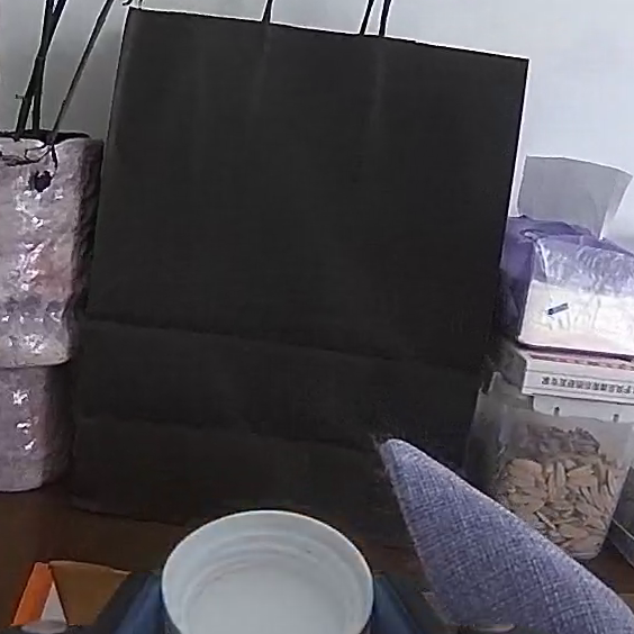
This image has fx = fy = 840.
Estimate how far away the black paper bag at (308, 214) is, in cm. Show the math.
Physical size: about 24.7 cm
Opposite edges: (100, 185), (501, 242)
Size in the image = sqrt((501 - 100)^2 + (242 - 185)^2) = 405 px
Depth = focal length * physical size / size in the image = 840 * 24.7 / 405 = 51.2 cm
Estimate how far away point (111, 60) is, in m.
0.552
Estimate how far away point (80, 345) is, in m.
0.537
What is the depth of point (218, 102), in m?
0.490
